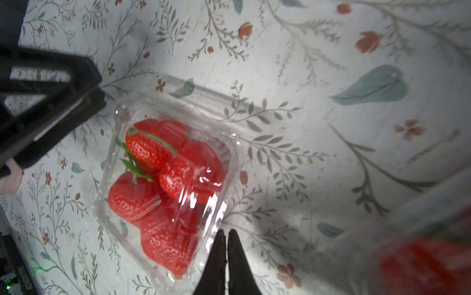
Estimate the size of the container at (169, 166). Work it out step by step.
Physical size ~ 14.3 cm
Edges: (142, 268), (185, 107)
Size in the image = sqrt((185 - 142)**2 + (268 - 107)**2) = 167 px
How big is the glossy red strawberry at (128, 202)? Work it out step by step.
Physical size ~ 3.1 cm
Edges: (118, 215), (147, 180)
Size in the image = sqrt((147 - 118)**2 + (215 - 180)**2) = 45 px
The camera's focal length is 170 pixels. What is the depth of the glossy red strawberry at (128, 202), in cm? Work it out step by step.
Depth = focal length * physical size / size in the image = 170 * 3.1 / 45 = 11.7 cm
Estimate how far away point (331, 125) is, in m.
0.098
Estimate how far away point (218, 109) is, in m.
0.130
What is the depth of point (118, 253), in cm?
16.7
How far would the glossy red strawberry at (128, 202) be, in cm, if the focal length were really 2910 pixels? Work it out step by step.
Depth = focal length * physical size / size in the image = 2910 * 3.1 / 45 = 200.5 cm
